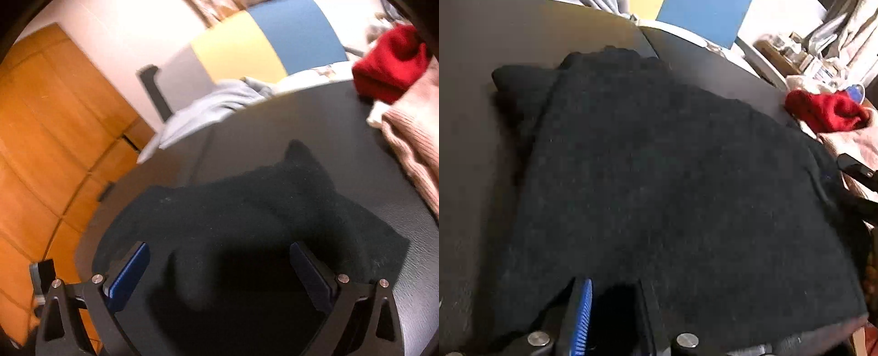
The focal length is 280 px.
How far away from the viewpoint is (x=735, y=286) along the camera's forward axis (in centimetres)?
16.0

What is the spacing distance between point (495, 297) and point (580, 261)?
0.05 meters

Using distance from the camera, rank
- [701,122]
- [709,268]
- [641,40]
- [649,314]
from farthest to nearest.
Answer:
[641,40] → [701,122] → [709,268] → [649,314]

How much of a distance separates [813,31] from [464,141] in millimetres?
2004

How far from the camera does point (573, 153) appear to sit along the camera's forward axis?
16.1 centimetres

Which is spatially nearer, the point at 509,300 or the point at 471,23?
the point at 509,300

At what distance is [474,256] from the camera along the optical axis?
0.11 meters

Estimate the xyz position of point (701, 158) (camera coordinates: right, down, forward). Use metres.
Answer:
(0.034, -0.015, 0.216)

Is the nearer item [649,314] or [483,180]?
[649,314]

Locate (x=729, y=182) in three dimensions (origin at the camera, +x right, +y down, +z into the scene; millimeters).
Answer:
(56, 3, 216)

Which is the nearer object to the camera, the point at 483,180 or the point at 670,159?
the point at 483,180

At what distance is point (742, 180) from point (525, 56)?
240 millimetres

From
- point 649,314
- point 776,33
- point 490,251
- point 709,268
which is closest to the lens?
point 649,314

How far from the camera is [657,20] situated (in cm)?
93.8

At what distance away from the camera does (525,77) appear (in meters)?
0.18

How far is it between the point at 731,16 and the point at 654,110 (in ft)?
3.52

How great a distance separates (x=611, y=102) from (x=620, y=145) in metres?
0.04

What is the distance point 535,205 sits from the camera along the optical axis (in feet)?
0.44

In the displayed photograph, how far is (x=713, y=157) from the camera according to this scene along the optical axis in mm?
224

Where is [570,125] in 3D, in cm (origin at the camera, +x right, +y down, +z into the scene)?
(-5.6, -3.5, 17.2)

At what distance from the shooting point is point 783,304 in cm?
16.7

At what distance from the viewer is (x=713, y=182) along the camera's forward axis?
207 millimetres

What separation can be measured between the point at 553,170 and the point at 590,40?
25.3 centimetres
